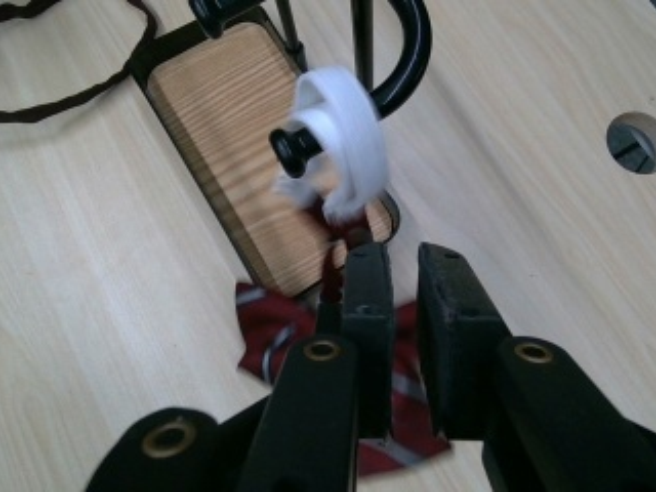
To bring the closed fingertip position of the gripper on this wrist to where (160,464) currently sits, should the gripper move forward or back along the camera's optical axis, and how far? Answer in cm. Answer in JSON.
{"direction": "back", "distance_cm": 5.9}

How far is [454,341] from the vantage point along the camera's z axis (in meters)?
0.073

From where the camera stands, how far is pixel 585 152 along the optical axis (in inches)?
12.22

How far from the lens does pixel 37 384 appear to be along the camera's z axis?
0.289 metres

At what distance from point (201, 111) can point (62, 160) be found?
10.3cm

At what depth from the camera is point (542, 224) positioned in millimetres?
301

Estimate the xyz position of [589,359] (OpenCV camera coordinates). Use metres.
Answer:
(0.172, 0.075, 0.281)

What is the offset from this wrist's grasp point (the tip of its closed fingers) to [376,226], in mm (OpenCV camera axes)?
(16, -19, 182)

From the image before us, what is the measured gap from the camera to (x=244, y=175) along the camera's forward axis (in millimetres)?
304

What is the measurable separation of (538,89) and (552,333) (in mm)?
179

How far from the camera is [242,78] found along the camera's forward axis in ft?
1.047

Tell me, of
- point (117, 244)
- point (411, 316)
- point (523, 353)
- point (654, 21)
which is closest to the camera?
point (523, 353)

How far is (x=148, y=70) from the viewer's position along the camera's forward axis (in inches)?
12.60

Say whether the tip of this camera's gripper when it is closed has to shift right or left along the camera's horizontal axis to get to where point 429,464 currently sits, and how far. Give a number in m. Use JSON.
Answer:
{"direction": "right", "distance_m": 0.048}

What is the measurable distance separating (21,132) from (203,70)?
135 mm

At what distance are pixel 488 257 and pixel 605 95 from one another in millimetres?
158

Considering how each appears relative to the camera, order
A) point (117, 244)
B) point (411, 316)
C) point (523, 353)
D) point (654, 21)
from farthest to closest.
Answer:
point (654, 21), point (117, 244), point (411, 316), point (523, 353)

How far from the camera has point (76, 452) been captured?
28.0cm

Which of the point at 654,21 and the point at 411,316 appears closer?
the point at 411,316

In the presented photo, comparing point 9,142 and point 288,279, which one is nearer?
point 288,279

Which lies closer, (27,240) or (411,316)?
(411,316)

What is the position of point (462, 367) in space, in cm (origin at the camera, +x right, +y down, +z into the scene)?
(2.3, 2.0, 7.3)

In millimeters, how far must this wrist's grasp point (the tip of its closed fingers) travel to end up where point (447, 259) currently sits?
19

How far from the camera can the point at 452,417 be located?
7.5 centimetres

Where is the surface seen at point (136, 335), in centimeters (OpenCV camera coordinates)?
(-12.3, 5.7, 29.4)

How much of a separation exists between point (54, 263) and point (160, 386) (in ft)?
0.359
